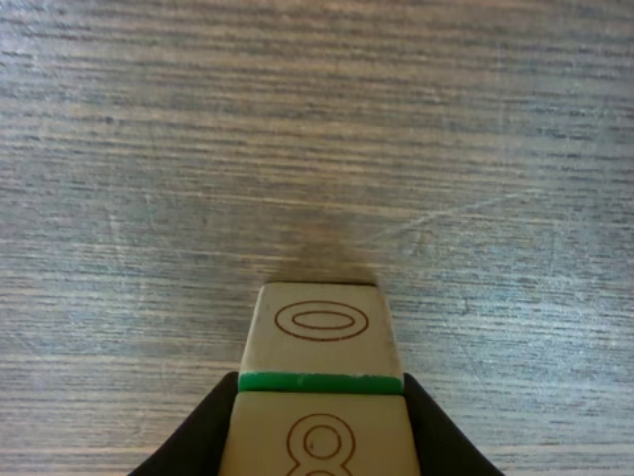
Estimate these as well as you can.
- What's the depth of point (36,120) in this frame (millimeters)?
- 85 mm
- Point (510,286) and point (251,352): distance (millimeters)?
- 66 mm
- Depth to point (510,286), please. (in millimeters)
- 107 mm
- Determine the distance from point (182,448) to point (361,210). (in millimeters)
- 58 mm
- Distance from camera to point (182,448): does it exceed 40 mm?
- Yep
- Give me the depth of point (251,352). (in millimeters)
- 84 mm
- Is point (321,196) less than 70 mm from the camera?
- Nope
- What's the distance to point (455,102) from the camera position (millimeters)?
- 87 mm
